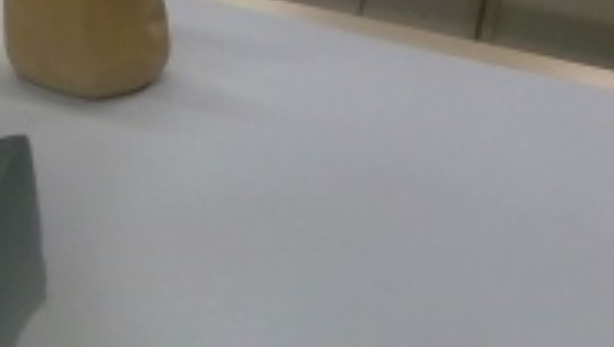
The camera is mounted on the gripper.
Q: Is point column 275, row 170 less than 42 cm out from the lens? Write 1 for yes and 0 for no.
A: 1
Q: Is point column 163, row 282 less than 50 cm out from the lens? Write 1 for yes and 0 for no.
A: 1
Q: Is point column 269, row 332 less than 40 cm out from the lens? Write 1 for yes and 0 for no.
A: 1
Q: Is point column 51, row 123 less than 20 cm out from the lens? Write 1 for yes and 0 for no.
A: 0
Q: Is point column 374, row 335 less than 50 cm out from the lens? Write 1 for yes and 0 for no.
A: 1
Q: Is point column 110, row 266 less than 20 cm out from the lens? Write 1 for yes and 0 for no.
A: 0
